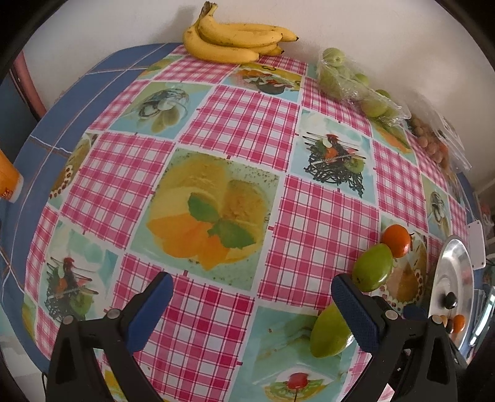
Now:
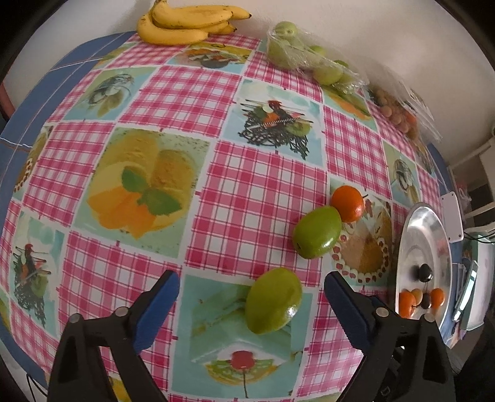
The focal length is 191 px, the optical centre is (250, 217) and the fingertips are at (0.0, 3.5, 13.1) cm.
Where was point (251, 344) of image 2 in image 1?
[307, 366]
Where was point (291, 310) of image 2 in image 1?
[350, 338]
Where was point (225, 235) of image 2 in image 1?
[296, 270]
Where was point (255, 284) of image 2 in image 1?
[319, 314]
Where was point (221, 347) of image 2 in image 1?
[281, 370]
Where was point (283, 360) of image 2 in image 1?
[331, 379]
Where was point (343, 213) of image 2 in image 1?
[394, 250]
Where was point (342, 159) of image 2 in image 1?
[390, 196]
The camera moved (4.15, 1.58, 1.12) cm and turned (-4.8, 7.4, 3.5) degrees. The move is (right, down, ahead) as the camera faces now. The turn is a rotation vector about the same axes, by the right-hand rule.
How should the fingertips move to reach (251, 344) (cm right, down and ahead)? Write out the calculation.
In image 1: (307, 366)
Lens distortion: too large to triangulate
Estimated depth: about 13.3 cm
Right of the camera: about 0.0 cm
Down from the camera: about 10.5 cm
Offset = (right, down, depth) - fingertips = (0.0, 10.5, 13.3) - (0.0, 3.5, 13.1) = (0.0, 7.0, 0.2) cm
Between the fingers? no
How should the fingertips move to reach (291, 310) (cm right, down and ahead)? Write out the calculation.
In image 1: (350, 338)
Lens distortion: too large to triangulate
Estimated depth: about 11.9 cm
Right of the camera: about 2.8 cm
Down from the camera: about 6.4 cm
Offset = (right, down, depth) - fingertips = (2.8, 6.4, 11.9) - (0.0, 3.5, 13.1) = (2.8, 2.9, -1.2) cm
Between the fingers? no
